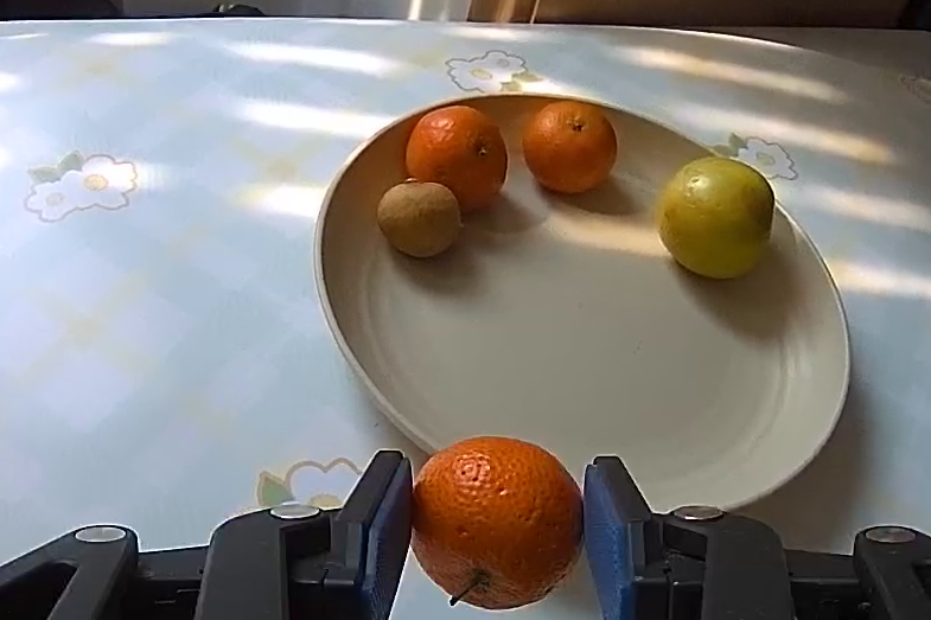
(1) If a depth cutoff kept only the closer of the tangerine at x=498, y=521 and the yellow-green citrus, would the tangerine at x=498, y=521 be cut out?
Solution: no
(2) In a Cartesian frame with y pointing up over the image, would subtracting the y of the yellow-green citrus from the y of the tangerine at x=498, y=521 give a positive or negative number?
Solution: negative
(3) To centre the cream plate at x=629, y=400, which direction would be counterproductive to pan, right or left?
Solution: left
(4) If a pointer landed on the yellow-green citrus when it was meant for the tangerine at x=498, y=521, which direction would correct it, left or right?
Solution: left
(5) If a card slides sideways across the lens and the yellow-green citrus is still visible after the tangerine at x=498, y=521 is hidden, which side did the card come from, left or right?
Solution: left
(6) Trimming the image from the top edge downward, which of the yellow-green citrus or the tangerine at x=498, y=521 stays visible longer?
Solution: the tangerine
